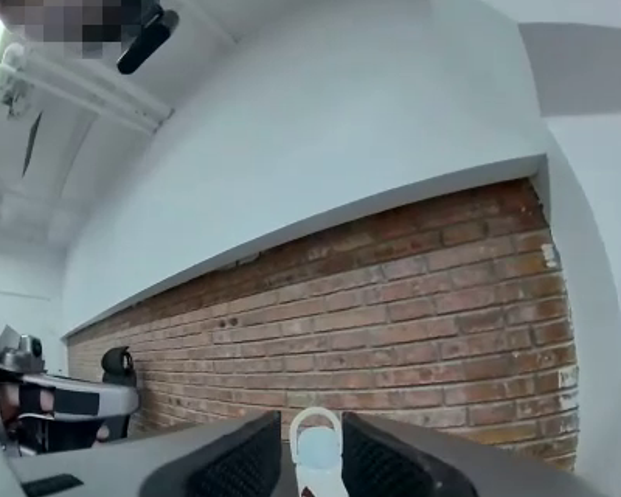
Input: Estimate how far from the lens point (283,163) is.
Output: 769mm
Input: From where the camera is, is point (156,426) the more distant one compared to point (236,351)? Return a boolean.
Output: True
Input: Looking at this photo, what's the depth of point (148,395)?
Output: 1052mm
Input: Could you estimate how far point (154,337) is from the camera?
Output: 1131mm
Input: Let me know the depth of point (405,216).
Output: 655mm
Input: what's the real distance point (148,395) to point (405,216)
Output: 1604mm
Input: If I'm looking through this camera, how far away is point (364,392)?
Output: 550mm
